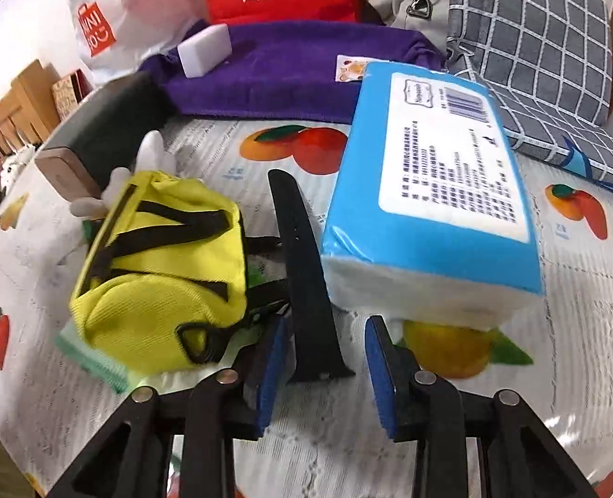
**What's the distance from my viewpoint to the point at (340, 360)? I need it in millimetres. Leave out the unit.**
119

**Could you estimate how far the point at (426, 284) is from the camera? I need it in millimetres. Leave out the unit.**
91

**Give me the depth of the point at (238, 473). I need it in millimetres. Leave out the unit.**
99

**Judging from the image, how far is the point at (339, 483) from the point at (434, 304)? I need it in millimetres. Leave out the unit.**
91

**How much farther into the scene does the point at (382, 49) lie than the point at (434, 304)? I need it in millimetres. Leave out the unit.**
173

